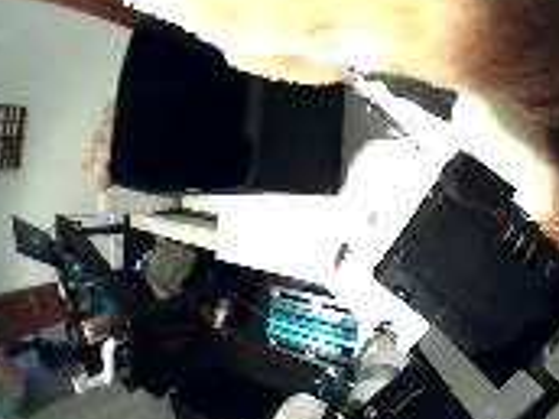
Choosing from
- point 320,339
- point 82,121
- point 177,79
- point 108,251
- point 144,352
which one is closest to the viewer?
point 177,79

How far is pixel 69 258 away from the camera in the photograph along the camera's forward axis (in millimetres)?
885

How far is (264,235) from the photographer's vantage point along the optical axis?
0.53 m

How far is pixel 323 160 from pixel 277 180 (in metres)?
0.14

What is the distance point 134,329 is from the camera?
71.0cm

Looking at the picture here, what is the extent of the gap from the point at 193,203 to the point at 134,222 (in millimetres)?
332

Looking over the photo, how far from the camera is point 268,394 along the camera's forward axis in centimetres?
133.3

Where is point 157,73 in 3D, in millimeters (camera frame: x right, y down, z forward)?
(-213, -243, 377)

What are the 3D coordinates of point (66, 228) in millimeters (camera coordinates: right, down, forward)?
(-1150, 80, 1064)

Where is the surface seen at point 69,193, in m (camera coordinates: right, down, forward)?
(-1.966, -0.194, 1.875)

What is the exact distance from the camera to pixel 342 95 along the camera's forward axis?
43.9 cm

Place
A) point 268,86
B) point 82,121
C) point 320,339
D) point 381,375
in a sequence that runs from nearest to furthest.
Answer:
point 268,86, point 381,375, point 320,339, point 82,121

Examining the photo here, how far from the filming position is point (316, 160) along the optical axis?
1.130 ft

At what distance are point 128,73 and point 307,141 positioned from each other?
313mm

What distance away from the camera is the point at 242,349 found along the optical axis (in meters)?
1.49

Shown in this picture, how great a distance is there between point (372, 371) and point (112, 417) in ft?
8.28

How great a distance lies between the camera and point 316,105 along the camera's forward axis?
1.079ft

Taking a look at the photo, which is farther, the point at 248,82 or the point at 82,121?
the point at 82,121

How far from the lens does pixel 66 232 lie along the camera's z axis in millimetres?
1036

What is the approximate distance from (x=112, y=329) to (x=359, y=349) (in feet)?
2.60

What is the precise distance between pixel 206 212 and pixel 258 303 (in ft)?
2.20

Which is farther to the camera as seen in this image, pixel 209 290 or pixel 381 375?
pixel 209 290

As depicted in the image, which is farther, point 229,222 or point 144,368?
point 144,368
